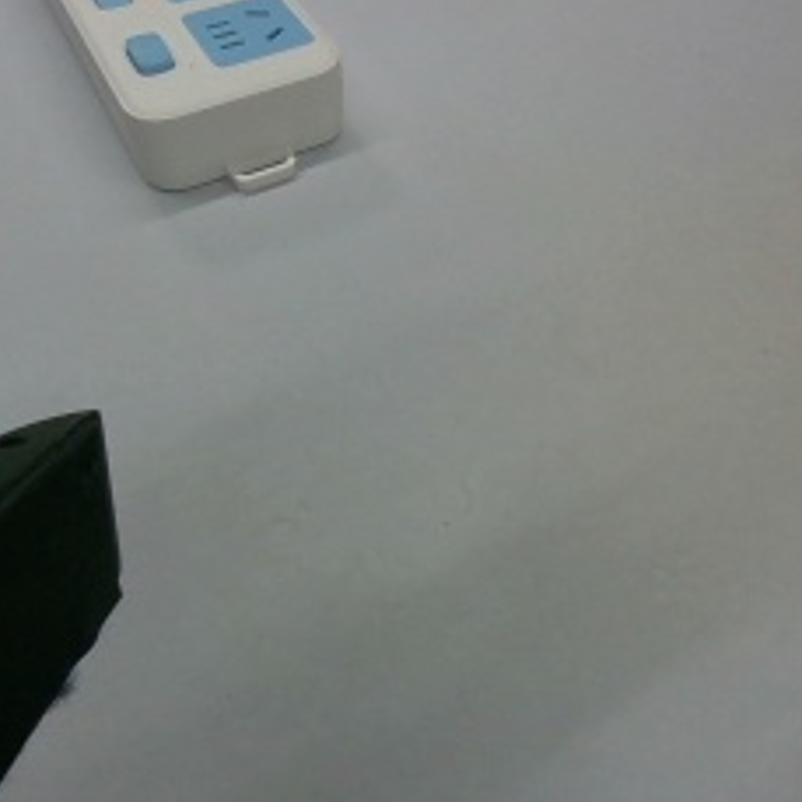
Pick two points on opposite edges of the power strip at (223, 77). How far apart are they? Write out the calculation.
Real size: about 7.8 cm
Edge pixels: (92, 77), (341, 77)
Apparent size = 341 - 92 = 249 px
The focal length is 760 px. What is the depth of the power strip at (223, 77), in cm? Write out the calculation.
Depth = focal length * real size / apparent size = 760 * 7.8 / 249 = 23.8 cm
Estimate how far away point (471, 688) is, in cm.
16.0
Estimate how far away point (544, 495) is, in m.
0.187
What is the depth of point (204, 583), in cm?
17.1
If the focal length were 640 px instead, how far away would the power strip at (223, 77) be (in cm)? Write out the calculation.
Depth = focal length * real size / apparent size = 640 * 7.8 / 249 = 20.0 cm
